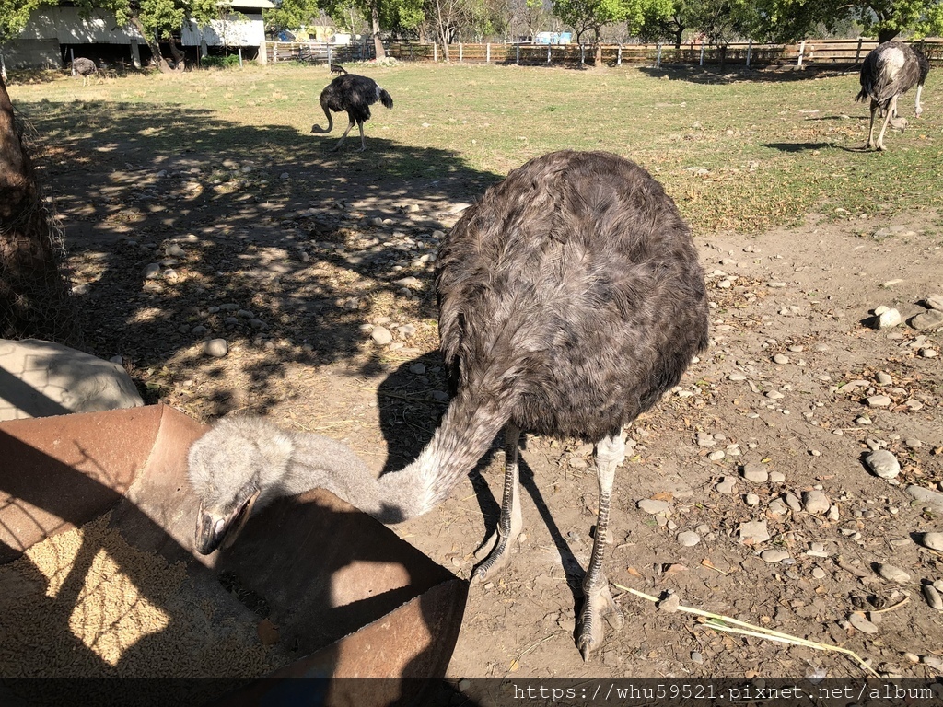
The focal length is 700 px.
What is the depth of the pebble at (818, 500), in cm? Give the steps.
Endpoints: (802, 502), (830, 502)
Actual span ≈ 15.2 cm
Span in the image = 830 - 802 = 28 px
Distance = focal length * actual span / span in the image = 700 * 15.2 / 28 = 380.0 cm
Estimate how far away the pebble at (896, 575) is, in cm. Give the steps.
Endpoints: (877, 567), (910, 581)
Actual span ≈ 17.1 cm
Span in the image = sqrt((910 - 877)^2 + (581 - 567)^2) = 36 px
Distance = focal length * actual span / span in the image = 700 * 17.1 / 36 = 332.5 cm
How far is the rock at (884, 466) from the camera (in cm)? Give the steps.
Endpoints: (866, 464), (899, 464)
Actual span ≈ 19.7 cm
Span in the image = 899 - 866 = 33 px
Distance = focal length * actual span / span in the image = 700 * 19.7 / 33 = 417.9 cm
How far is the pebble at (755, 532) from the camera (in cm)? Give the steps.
Endpoints: (738, 534), (769, 534)
Actual span ≈ 16.3 cm
Span in the image = 769 - 738 = 31 px
Distance = focal length * actual span / span in the image = 700 * 16.3 / 31 = 368.1 cm
